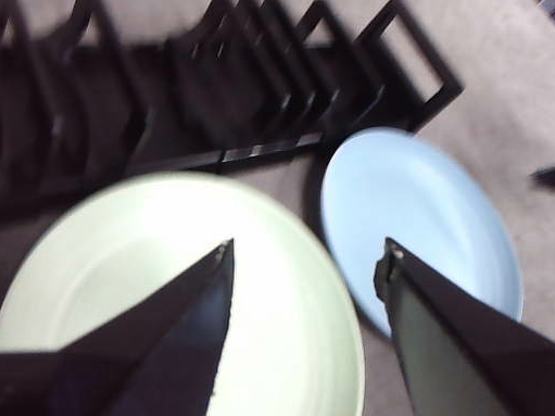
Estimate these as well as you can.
**Locate the green plate and estimate the distance from the camera (centimeters). (Use "none" if it's out of view.)**
161,254, 31cm

**Can you see a blue plate?**
Yes.

**Tell the distance of the fingers tips to the rack @ 193,90. I need it in centimeters. (Use "none" if it's out of view.)**
27cm.

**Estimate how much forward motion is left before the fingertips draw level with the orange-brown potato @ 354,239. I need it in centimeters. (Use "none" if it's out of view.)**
none

